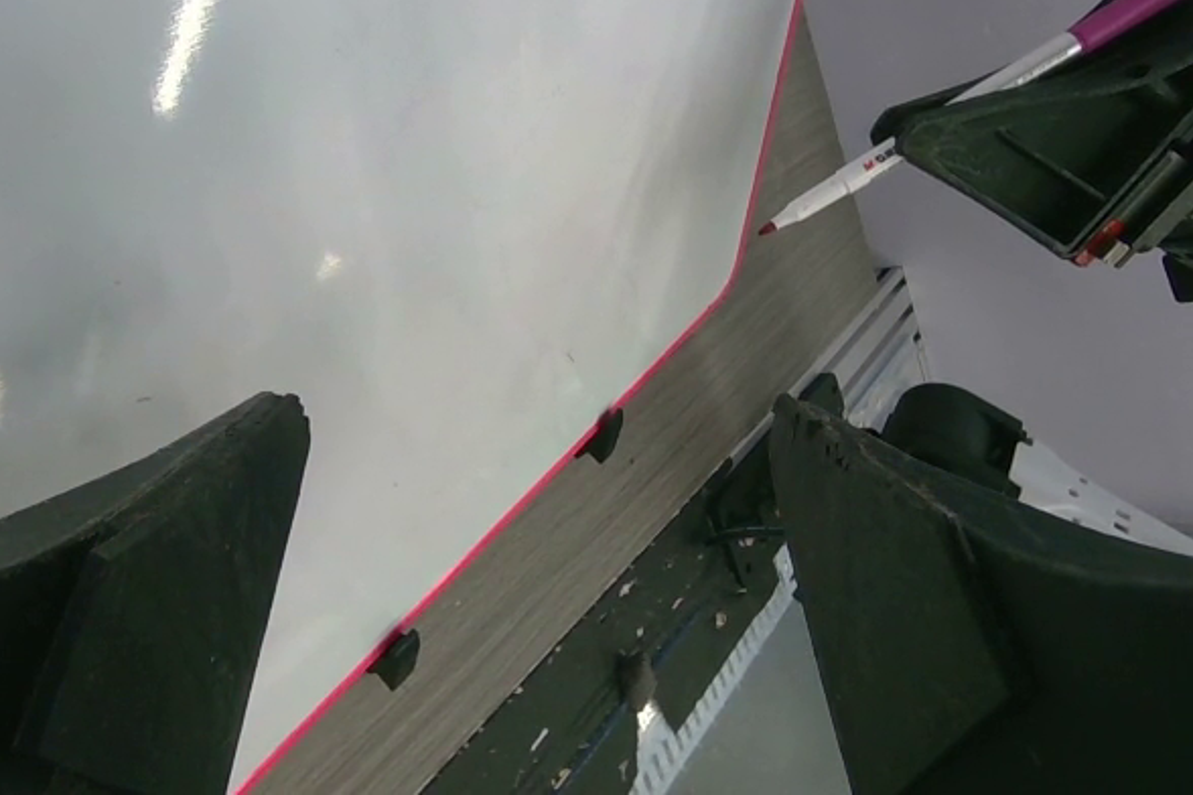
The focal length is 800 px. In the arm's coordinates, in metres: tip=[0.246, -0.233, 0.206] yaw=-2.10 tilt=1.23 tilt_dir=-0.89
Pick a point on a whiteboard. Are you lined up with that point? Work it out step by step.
Whiteboard: at (360, 116)
Going straight down, the gripper lands at: (162, 439)
Offset right in the picture ~ -0.015 m (measured parallel to the ground, though from here the point appears right of the landing spot)
Offset up in the picture ~ 0.068 m
Picture right, in the arm's axes = (cos(yaw), sin(yaw)) = (cos(-2.10), sin(-2.10)) = (-0.505, -0.863)
Picture up, in the arm's axes = (-sin(yaw), cos(yaw)) = (0.863, -0.505)
Move = offset right * picture right + offset up * picture up = -0.015 * (-0.505, -0.863) + 0.068 * (0.863, -0.505) = (0.066, -0.021) m
Target = tip + move = (0.246, -0.233) + (0.066, -0.021) = (0.312, -0.254) m
Distance to move = sqrt(0.066**2 + (-0.021)**2) = 0.069 m
Lined up (within 0.02 m)? 0.069 >= 0.02, so no
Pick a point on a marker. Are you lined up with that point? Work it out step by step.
Marker: at (1086, 33)
Going straight down, the gripper lands at: (162, 439)
Offset right in the picture ~ 0.213 m
Offset up in the picture ~ 0.142 m
Picture right, in the arm's axes = (cos(yaw), sin(yaw)) = (cos(-2.10), sin(-2.10)) = (-0.505, -0.863)
Picture up, in the arm's axes = (-sin(yaw), cos(yaw)) = (0.863, -0.505)
Move = offset right * picture right + offset up * picture up = 0.213 * (-0.505, -0.863) + 0.142 * (0.863, -0.505) = (0.015, -0.256) m
Target = tip + move = (0.246, -0.233) + (0.015, -0.256) = (0.261, -0.489) m
Distance to move = sqrt(0.015**2 + (-0.256)**2) = 0.256 m
Lined up (within 0.02 m)? 0.256 >= 0.02, so no
